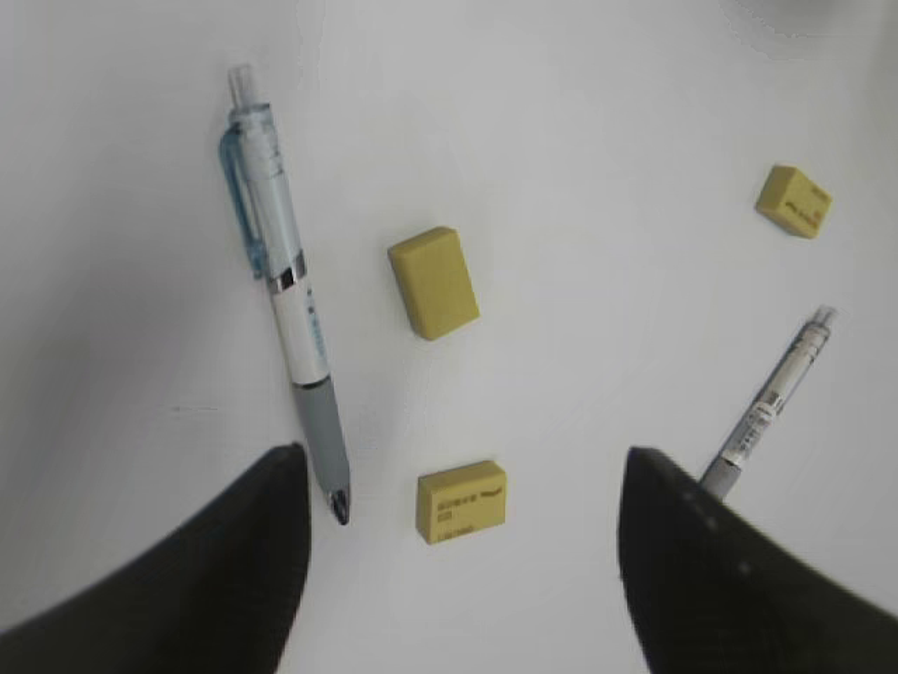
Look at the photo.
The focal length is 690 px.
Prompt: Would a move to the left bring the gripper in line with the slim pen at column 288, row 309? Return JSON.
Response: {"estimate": true}

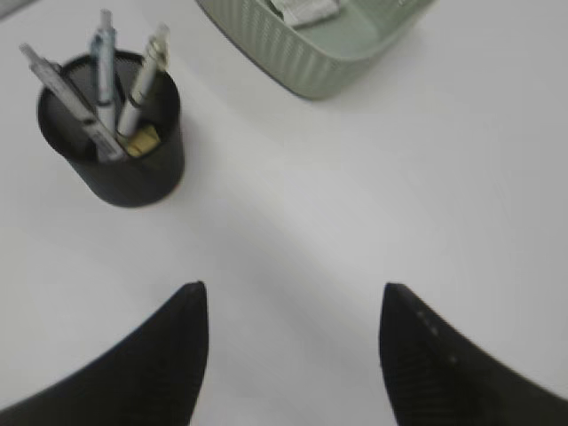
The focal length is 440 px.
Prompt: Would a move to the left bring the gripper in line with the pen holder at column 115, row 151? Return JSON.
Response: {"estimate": true}

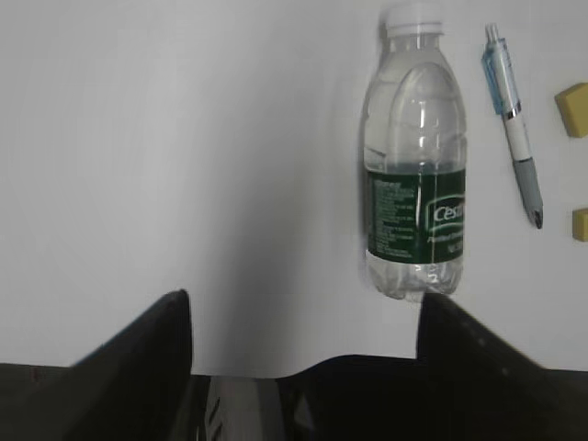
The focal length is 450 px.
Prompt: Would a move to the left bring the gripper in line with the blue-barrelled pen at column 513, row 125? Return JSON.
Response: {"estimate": false}

